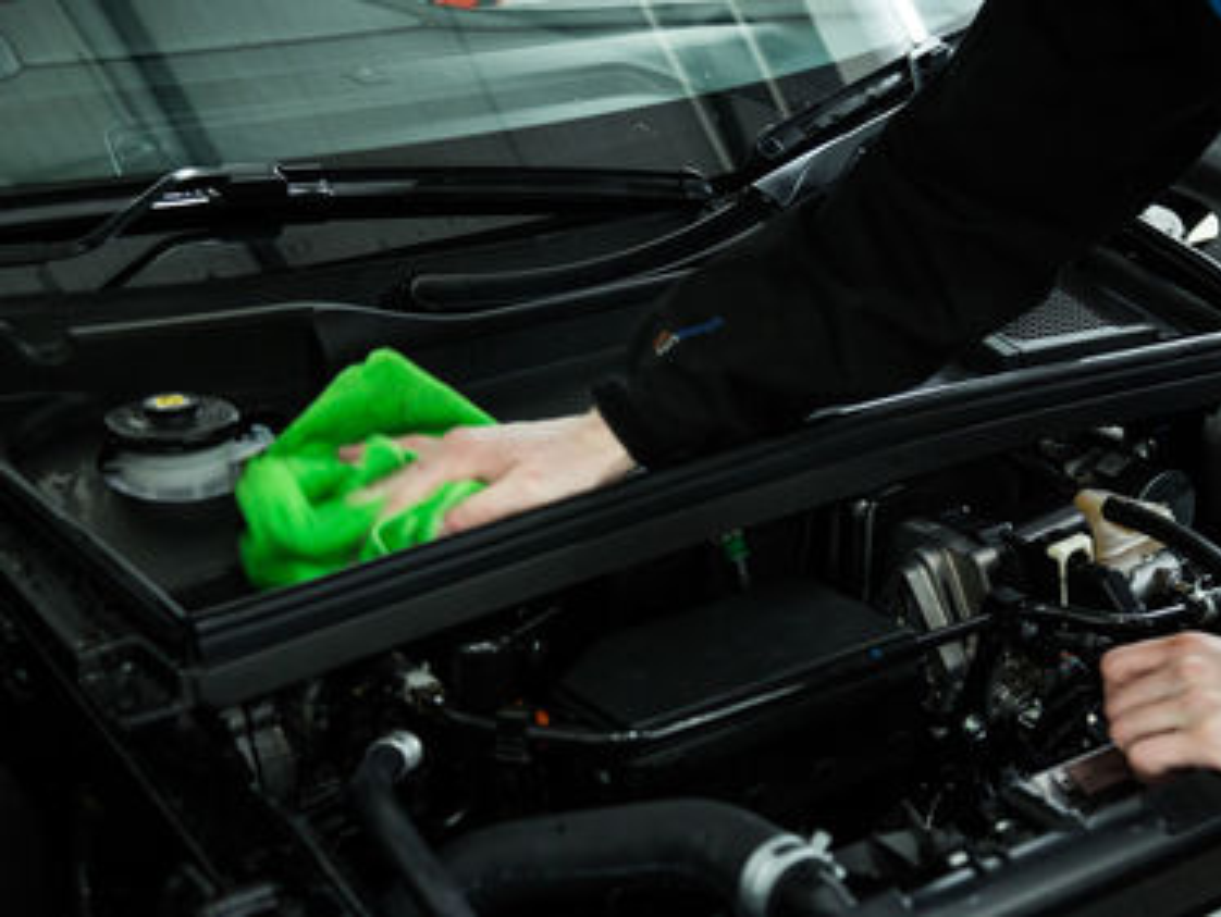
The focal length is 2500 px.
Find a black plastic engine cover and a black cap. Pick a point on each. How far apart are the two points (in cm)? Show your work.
Black plastic engine cover: pixel (742, 670), depth ≈ 195.4 cm
Black cap: pixel (171, 422), depth ≈ 202.0 cm
Difference in the image plane ≈ 50.4 cm
Depth difference = 202.0 - 195.4 = 6.6 cm
Straight-line distance = √(difference in the image plane² + depth difference²) = √(50.4² + 6.6²) = 50.8 cm
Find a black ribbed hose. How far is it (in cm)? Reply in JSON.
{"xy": [644, 859], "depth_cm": 177.4}
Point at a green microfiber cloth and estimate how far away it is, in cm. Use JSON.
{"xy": [328, 484], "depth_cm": 198.5}
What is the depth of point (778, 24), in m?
2.539
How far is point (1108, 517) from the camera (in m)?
2.167
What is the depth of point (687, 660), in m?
1.966
